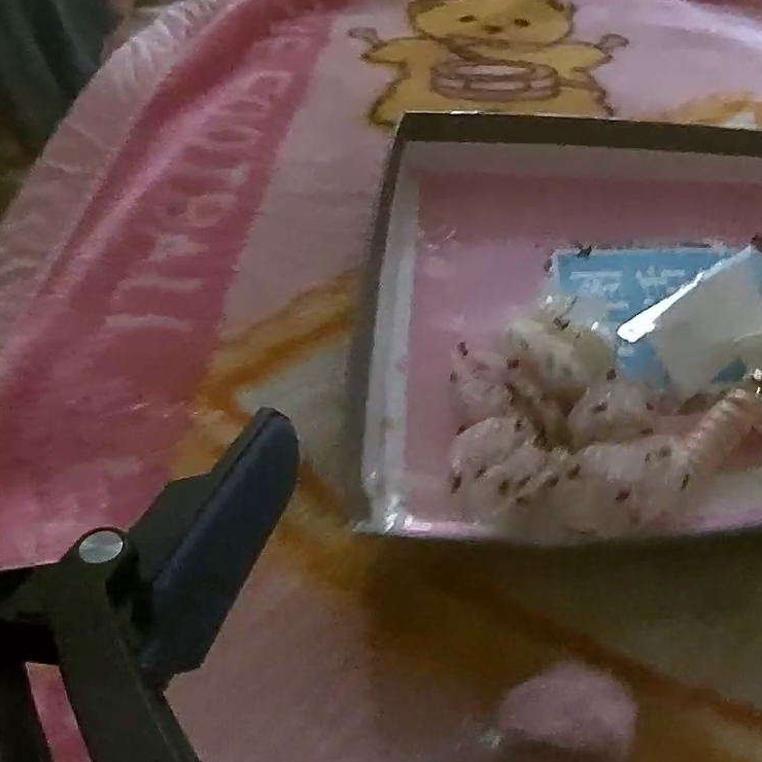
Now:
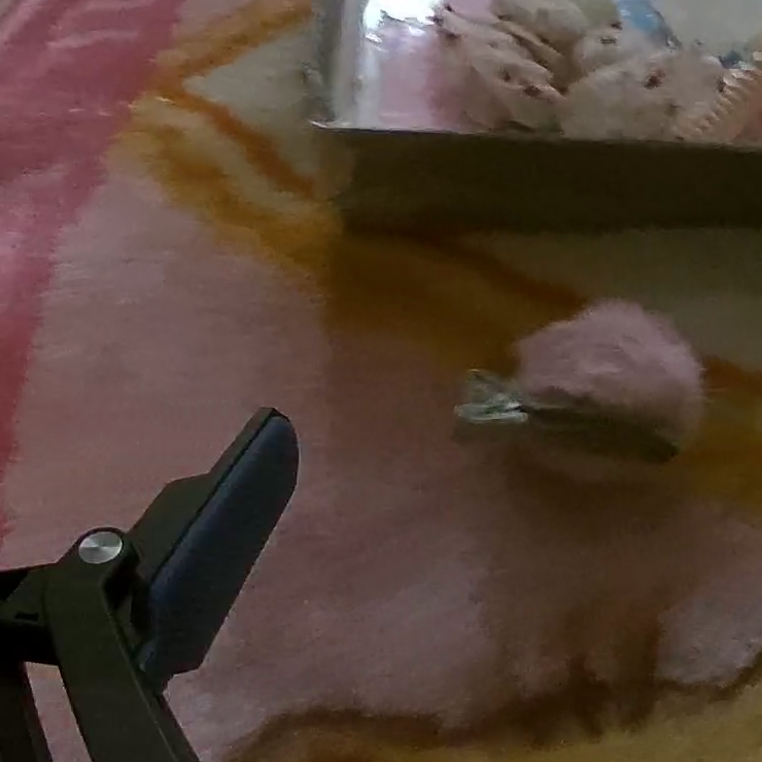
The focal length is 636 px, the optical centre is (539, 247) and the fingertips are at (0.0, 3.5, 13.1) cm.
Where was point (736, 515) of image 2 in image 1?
out of view
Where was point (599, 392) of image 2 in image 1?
[555, 739]
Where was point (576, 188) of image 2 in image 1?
[561, 557]
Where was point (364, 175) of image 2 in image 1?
[392, 541]
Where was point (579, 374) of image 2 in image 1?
[542, 725]
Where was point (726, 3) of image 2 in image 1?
[722, 313]
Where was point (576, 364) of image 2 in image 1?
[541, 717]
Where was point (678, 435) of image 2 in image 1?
[614, 759]
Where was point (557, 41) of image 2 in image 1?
[559, 399]
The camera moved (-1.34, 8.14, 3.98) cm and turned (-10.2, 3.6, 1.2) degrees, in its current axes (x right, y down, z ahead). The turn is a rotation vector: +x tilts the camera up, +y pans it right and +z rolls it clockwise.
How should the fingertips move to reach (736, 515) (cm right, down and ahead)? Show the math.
In image 1: out of view, so can't triangulate
Estimated depth ≈ 13.5 cm
Right of the camera ≈ 4.7 cm
Down from the camera ≈ 6.3 cm
From the fingertips = (right, down, depth) - fingertips = (4.7, 6.3, 13.5) - (0.0, 3.5, 13.1) = (4.7, 2.8, 0.4) cm
Would closing now pinch that exact spot? no
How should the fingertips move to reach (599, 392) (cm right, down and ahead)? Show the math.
In image 1: (555, 739)
Lens distortion: too large to triangulate
Estimated depth ≈ 12.0 cm
Right of the camera = (x - centre x) · depth / focal length = (599 - 539) · 12.0 / 636 = 1.1 cm
Down from the camera = (y - centre y) · depth / focal length = (392 - 247) · 12.0 / 636 = 2.7 cm
From the fingertips = (right, down, depth) - fingertips = (1.1, 2.7, 12.0) - (0.0, 3.5, 13.1) = (1.1, -0.8, -1.1) cm
Would closing now pinch that exact spot? yes
